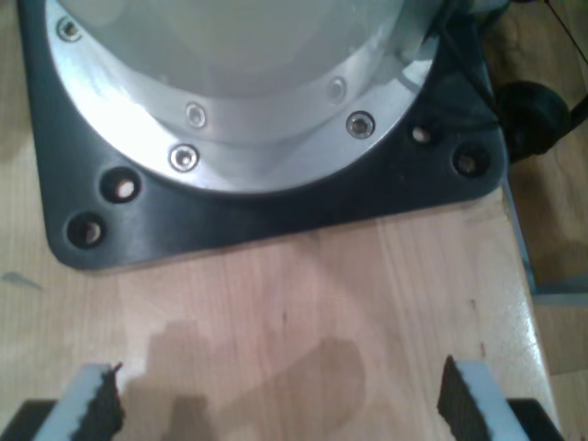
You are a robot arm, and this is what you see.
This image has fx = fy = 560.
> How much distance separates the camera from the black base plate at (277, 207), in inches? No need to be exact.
7 inches
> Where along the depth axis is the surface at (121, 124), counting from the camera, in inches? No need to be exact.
7 inches
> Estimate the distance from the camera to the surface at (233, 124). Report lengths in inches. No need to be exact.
6 inches
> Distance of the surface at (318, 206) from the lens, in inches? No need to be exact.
7 inches
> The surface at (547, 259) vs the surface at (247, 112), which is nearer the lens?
the surface at (247, 112)
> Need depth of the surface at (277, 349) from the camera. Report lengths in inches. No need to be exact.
7 inches
